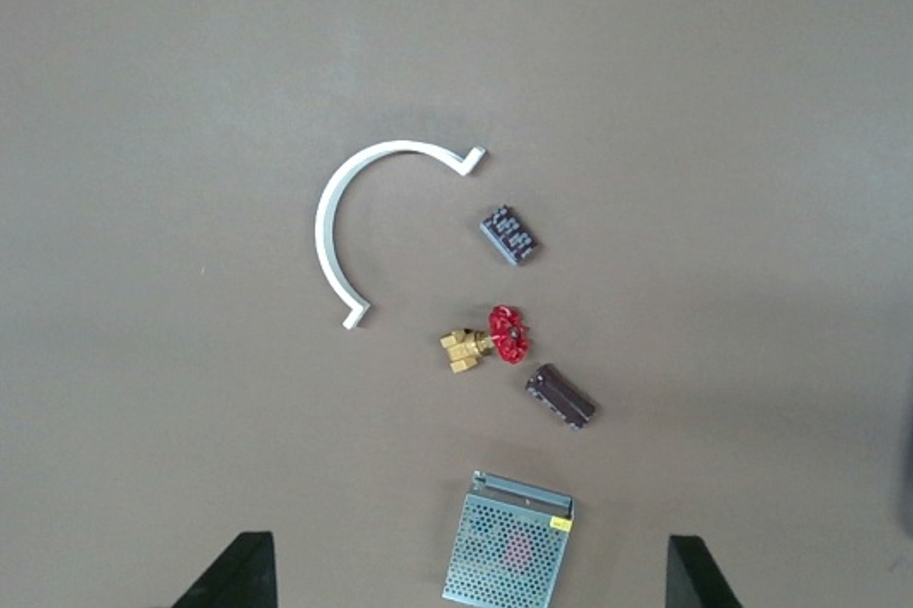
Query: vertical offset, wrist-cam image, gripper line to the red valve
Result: Move 1.0 inches up.
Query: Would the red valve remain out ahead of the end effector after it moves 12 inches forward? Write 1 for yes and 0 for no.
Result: 1
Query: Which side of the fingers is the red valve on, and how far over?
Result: About 0.1 inches to the right, I think.
